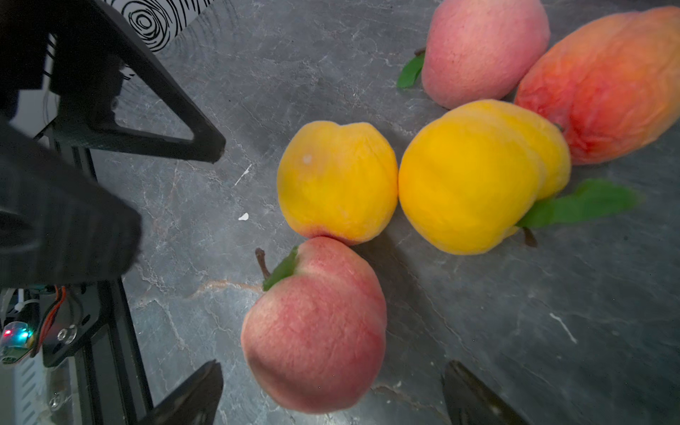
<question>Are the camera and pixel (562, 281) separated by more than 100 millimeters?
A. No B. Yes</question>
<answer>B.</answer>
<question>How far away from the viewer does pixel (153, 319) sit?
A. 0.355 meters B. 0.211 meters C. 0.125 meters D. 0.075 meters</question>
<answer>B.</answer>
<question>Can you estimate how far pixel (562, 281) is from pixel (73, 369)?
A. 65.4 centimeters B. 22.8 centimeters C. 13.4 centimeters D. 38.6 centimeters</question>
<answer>D.</answer>
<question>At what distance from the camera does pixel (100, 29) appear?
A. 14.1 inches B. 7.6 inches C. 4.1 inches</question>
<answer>C.</answer>
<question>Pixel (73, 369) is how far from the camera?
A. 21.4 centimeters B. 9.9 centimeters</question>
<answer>A.</answer>
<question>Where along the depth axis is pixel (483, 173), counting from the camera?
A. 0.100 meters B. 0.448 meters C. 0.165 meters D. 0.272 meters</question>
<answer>A.</answer>
